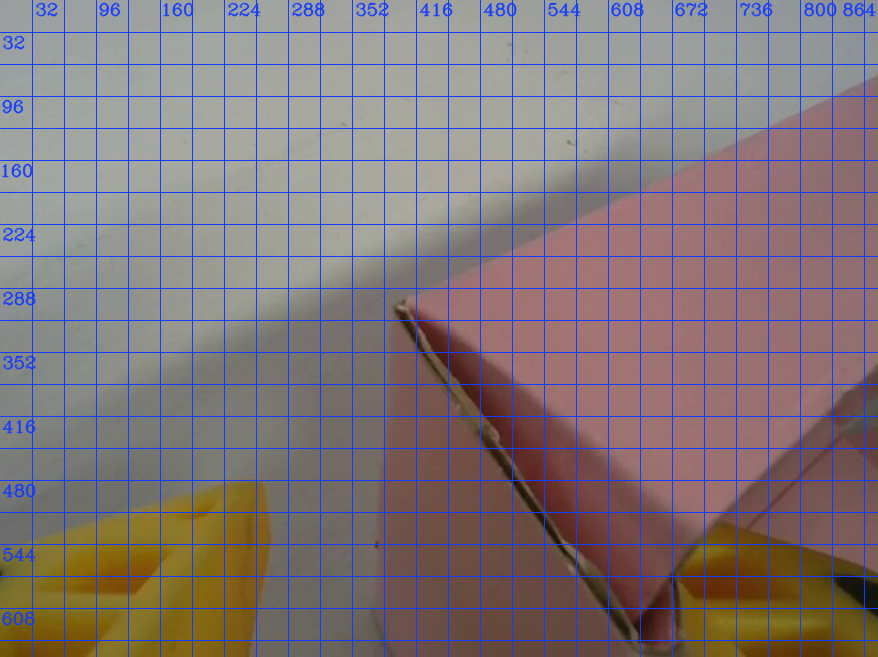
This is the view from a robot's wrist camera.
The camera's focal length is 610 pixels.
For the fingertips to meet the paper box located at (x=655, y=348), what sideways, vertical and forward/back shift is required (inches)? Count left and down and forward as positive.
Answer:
-1.1, -1.4, -0.4
